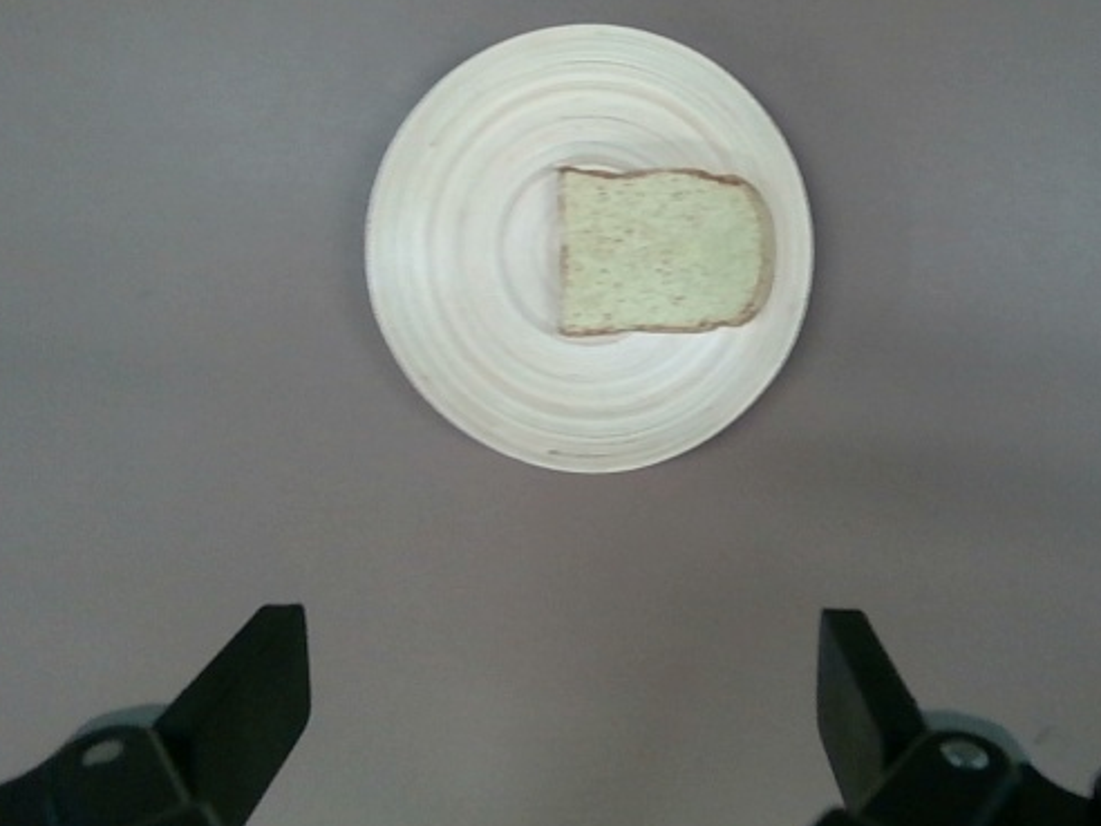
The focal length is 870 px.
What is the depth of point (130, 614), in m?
0.669
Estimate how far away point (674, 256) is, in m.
0.582
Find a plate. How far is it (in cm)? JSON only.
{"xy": [477, 301], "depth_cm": 60.6}
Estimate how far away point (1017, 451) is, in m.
0.630
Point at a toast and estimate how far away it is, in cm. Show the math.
Position in the image: (661, 254)
Edge pixels: (560, 251), (775, 251)
Size in pixels = 775 - 560 = 215 px
True size ≈ 14.3 cm
Distance from the camera = focal length × true size / size in pixels = 870 × 14.3 / 215 = 57.9 cm
